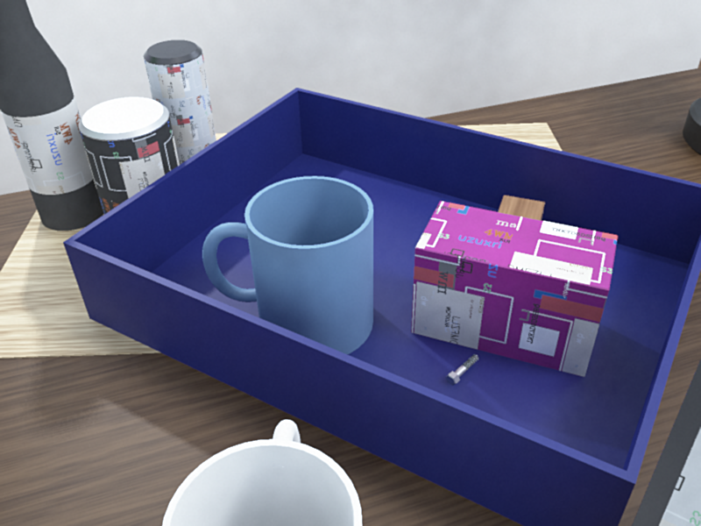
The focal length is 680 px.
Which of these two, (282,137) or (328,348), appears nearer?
(328,348)

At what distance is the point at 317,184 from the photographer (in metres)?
0.50

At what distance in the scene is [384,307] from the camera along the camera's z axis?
0.54 meters

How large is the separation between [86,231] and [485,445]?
0.32 m

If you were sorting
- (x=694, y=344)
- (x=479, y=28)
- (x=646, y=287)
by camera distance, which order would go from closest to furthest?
1. (x=694, y=344)
2. (x=646, y=287)
3. (x=479, y=28)

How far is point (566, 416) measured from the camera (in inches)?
17.78

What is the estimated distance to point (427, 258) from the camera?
46.7cm

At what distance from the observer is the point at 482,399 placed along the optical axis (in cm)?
46.5

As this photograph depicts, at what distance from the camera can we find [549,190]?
23.76 inches

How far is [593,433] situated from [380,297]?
189mm

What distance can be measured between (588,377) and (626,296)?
99 mm

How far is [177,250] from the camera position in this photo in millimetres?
600

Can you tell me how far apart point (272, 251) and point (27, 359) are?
8.50 inches

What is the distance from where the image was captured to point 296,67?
3.504 feet

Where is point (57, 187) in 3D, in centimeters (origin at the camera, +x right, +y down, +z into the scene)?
(-25.9, -6.7, 60.5)

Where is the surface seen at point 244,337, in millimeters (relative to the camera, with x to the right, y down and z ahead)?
(-68, 48, 438)

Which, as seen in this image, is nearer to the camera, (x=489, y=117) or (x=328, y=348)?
(x=328, y=348)

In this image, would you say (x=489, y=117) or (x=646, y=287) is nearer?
(x=646, y=287)

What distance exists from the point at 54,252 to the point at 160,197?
12.5cm

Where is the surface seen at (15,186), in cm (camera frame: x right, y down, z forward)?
(-50.4, -11.5, 103.1)

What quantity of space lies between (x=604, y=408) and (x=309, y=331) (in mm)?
204

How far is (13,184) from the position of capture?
1.03 m

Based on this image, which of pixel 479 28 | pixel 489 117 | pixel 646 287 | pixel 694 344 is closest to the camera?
pixel 694 344
